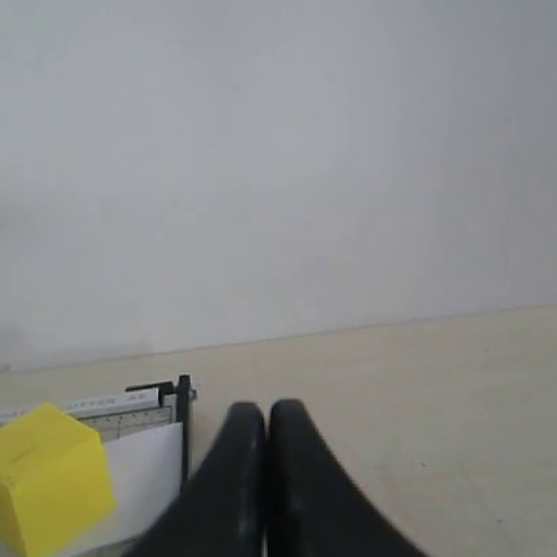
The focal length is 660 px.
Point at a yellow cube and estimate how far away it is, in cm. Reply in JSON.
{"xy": [38, 473], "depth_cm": 38.0}
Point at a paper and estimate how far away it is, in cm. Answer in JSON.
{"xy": [143, 460], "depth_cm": 47.2}
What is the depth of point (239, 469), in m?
0.091
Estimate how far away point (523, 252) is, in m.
0.674
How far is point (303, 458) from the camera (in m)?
0.094
